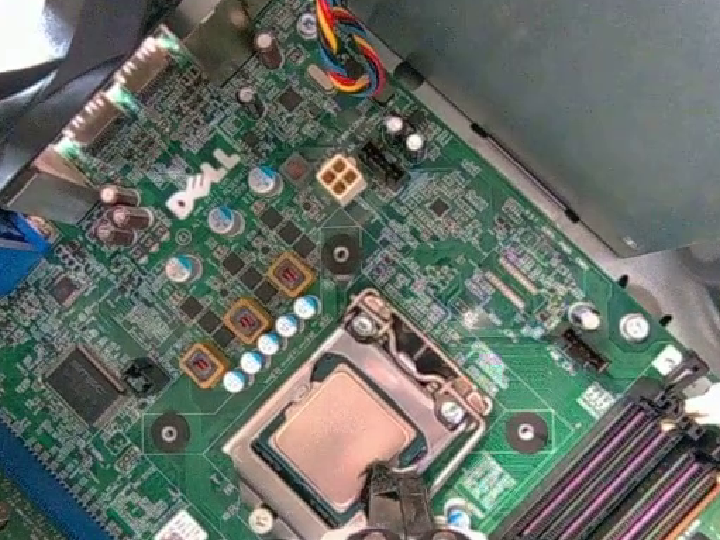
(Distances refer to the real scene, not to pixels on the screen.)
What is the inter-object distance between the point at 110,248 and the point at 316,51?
3.53 inches

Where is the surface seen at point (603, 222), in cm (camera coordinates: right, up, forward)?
(7.1, 1.4, 16.2)

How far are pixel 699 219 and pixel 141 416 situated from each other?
0.161m

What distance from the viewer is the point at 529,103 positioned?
139mm

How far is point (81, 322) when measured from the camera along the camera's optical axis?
0.575ft

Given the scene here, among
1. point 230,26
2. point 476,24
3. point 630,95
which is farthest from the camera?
point 230,26

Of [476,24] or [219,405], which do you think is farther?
[219,405]

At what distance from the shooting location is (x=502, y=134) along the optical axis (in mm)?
168

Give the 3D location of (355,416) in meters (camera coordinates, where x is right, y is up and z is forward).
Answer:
(-0.001, -0.043, 0.162)

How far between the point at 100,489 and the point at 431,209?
134 mm

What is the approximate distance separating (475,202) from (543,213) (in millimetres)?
21

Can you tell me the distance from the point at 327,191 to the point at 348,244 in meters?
0.018

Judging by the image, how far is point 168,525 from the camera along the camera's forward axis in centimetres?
16.9

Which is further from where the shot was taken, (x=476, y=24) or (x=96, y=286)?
(x=96, y=286)

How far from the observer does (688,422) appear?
14.7 cm

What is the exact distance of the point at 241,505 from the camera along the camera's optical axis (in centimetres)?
16.8

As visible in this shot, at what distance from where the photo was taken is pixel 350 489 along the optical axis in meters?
0.160

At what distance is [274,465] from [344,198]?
8.2cm

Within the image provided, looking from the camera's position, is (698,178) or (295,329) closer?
(698,178)

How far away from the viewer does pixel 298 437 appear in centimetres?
16.2

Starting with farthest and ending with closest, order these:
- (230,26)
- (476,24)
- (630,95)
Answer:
(230,26)
(476,24)
(630,95)

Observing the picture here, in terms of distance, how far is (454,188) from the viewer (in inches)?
6.69

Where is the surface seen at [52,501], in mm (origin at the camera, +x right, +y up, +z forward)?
(-92, -69, 164)
